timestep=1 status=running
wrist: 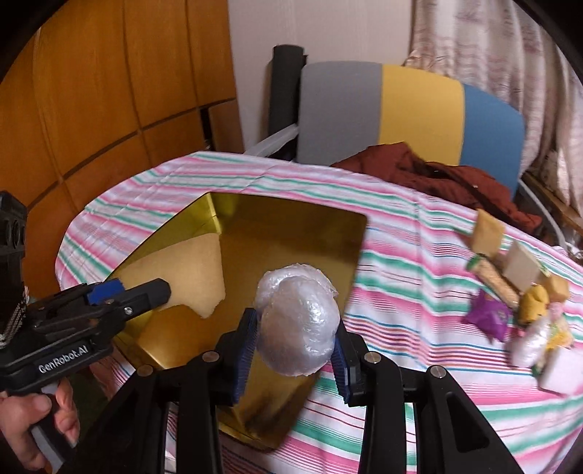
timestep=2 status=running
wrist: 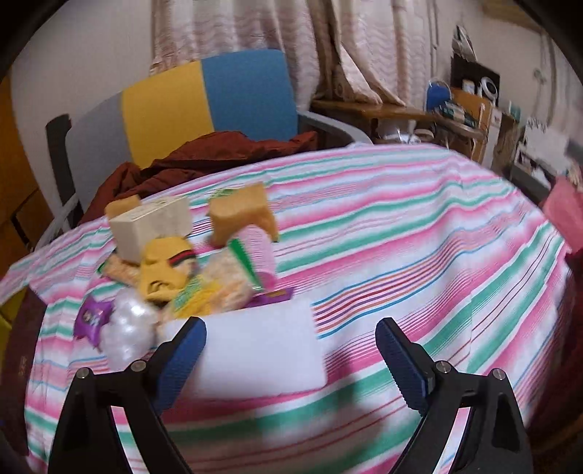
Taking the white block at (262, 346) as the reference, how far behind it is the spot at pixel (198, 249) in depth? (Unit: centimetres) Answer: 13.4 cm.
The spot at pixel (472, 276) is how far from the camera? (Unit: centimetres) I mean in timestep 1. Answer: 24.3 cm.
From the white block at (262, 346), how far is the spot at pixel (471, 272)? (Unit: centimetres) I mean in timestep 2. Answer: 21.5 cm.
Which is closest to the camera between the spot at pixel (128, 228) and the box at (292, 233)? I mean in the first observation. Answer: The box at (292, 233).
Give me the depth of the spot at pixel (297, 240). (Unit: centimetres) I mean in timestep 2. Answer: 24.9 cm.
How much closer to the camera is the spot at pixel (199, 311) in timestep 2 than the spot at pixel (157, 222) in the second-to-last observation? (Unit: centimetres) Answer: 24.8 cm.
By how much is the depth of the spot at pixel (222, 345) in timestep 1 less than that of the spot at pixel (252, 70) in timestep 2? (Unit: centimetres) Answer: 62.3 cm.
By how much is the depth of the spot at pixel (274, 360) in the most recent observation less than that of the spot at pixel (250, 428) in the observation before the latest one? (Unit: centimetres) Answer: 2.7 cm.
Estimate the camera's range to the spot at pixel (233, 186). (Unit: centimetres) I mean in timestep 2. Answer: 35.6 cm.
